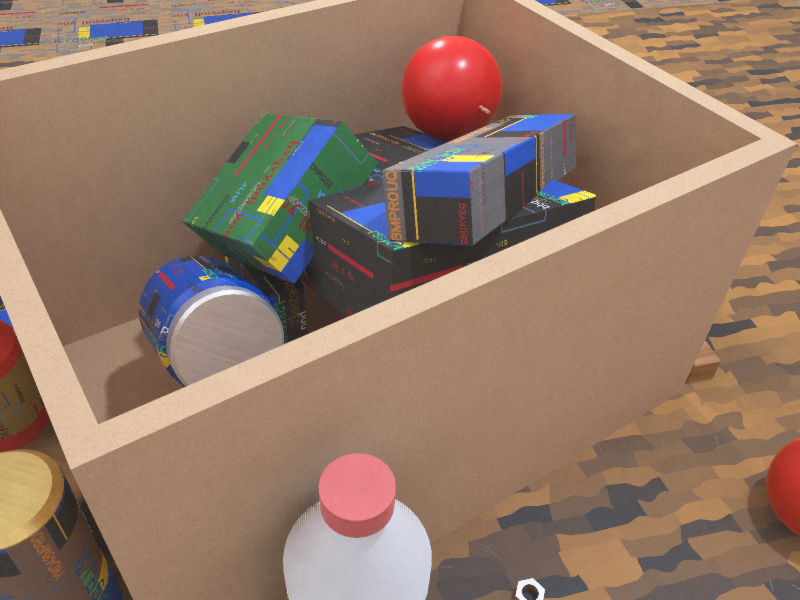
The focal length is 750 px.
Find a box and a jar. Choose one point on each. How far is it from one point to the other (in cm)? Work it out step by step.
Box: pixel (278, 191), depth ≈ 44.8 cm
Jar: pixel (205, 318), depth ≈ 42.5 cm
Offset across the image ≈ 8.5 cm
Depth offset = 44.8 − 42.5 = 2.3 cm
Straight-line distance = √(offset across the image² + depth offset²) = √(8.5² + 2.3²) = 8.8 cm
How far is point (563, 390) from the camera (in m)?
0.444
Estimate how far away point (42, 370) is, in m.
0.281
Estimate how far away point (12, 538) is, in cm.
32.6
